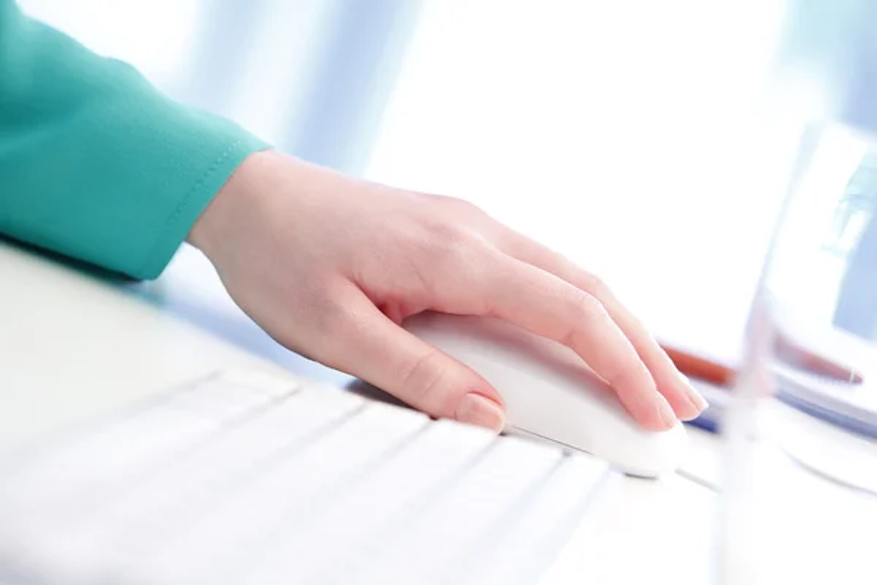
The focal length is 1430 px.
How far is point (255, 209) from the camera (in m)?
0.47
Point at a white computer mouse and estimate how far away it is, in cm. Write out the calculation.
Pixel: (553, 391)
Opposite edges: (418, 315), (676, 467)
Apparent span = √((676 - 418)² + (467 - 315)²) = 299 px
Physical span ≈ 9.2 cm
Distance from the camera = focal length × physical span / apparent span = 1430 × 9.2 / 299 = 44.0 cm
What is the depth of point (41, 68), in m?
0.48
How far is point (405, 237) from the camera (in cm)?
46.1
